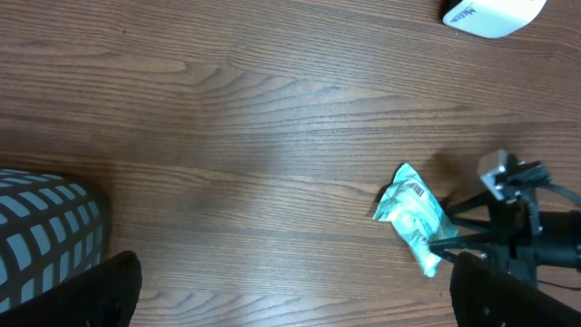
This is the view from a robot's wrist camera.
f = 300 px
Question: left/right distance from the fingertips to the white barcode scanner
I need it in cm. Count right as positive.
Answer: 23.0

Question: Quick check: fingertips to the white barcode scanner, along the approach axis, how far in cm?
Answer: 31.2

